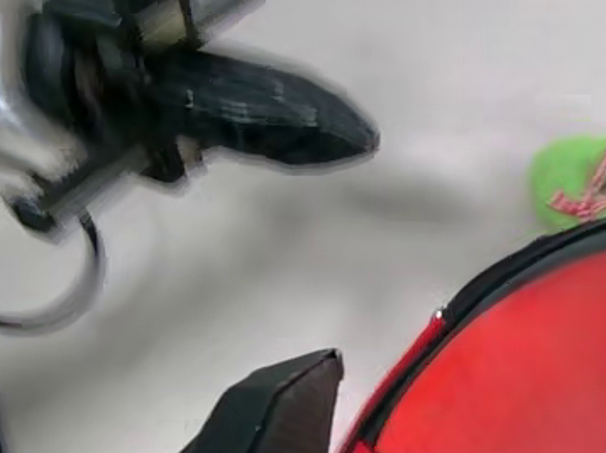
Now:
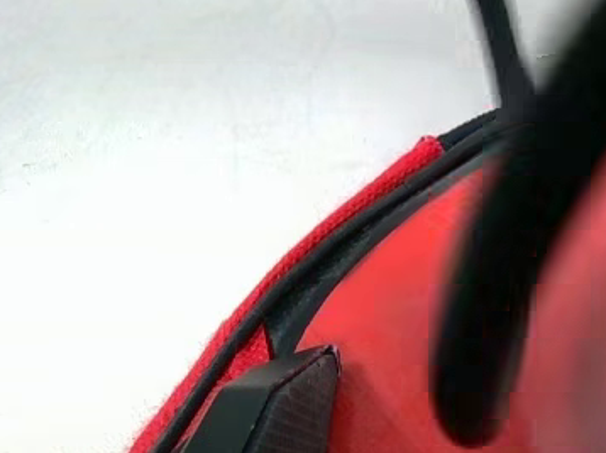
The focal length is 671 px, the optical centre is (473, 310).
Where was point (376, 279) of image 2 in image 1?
[413, 435]
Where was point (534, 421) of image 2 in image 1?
out of view
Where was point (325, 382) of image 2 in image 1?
on the gripper
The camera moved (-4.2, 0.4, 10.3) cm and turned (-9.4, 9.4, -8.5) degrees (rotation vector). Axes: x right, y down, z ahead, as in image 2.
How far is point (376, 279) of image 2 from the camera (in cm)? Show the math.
In image 1: (413, 435)
Lens distortion: small
Corrected for the turn = (413, 435) rotated by (9.4, -9.4, 8.5) degrees = (291, 307)
Parallax in x = 291 - 376 = -85 px
Pixels from centre = 291 - 473 = -182 px
Depth = (focal length · move right - pixels from centre · move ahead) / parallax = (671 · (-4.2) - (-182) · 10.3) / (-85) = (-2818.2 - (-1874.6)) / (-85) = -943.6 / (-85) = 11.1 cm
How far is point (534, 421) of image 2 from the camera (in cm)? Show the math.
In image 1: out of view, so can't triangulate
Estimated depth ≈ 9.6 cm
